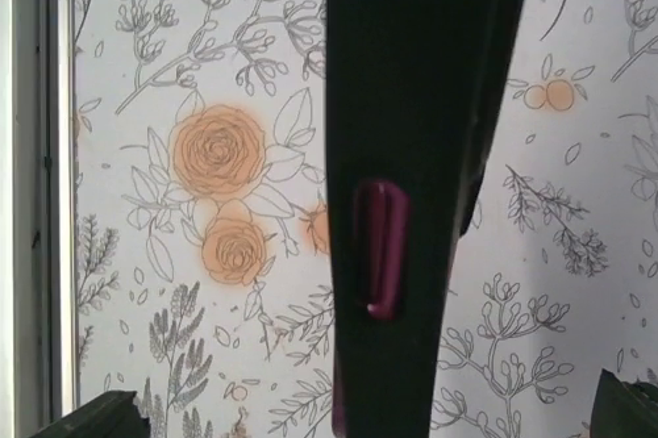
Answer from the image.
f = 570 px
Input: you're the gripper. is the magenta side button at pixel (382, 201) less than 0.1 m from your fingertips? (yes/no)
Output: Yes.
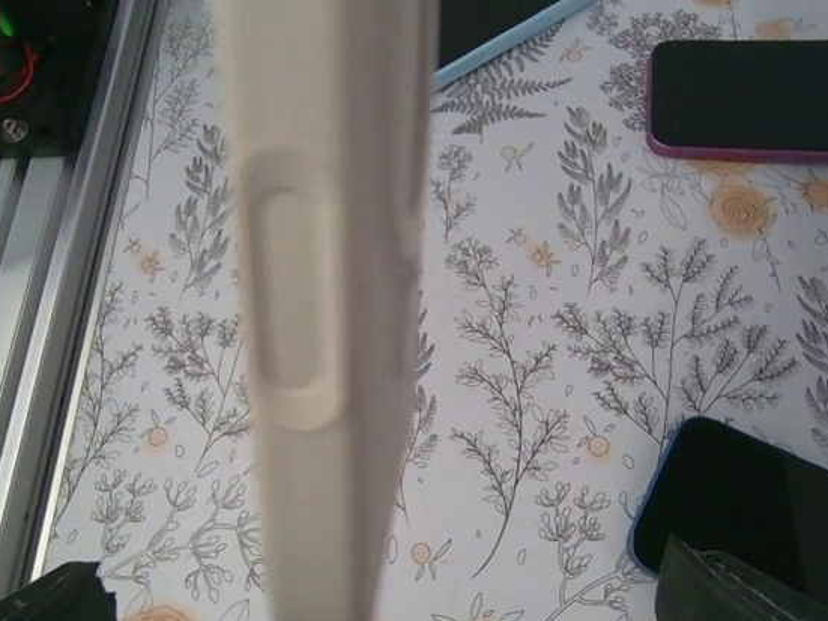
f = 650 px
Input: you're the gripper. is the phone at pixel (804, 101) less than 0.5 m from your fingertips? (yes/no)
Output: Yes.
